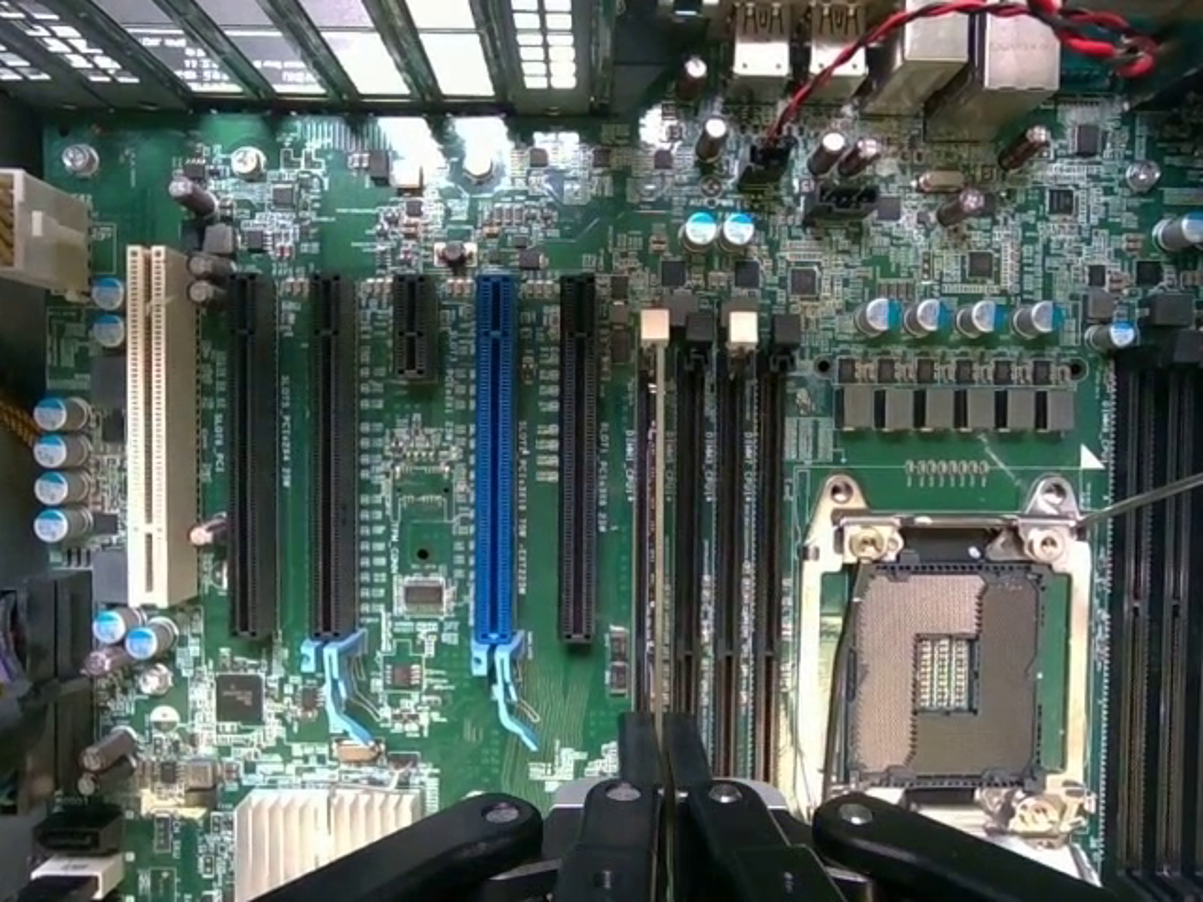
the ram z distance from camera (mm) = 188
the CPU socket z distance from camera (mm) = 191
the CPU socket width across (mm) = 54
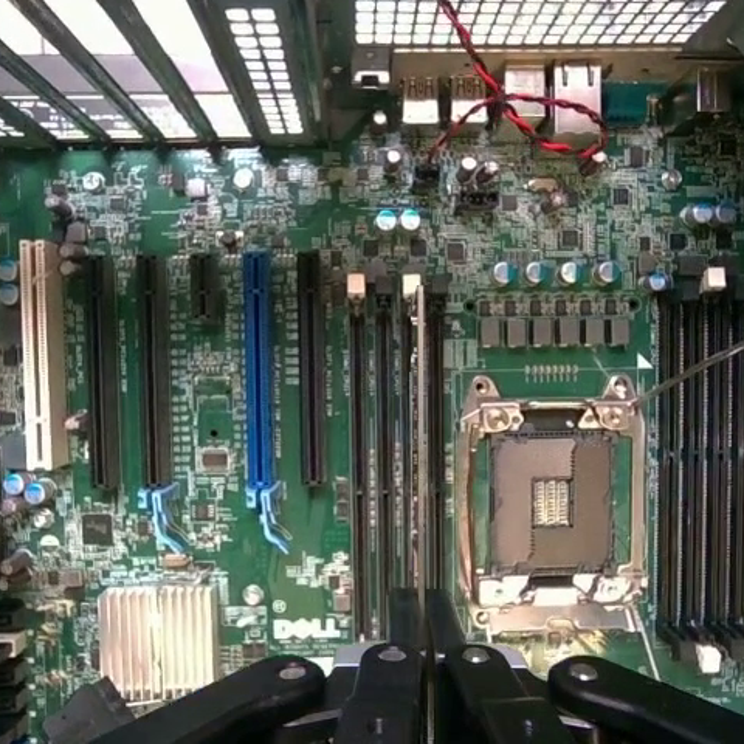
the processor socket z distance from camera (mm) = 247
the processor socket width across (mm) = 78
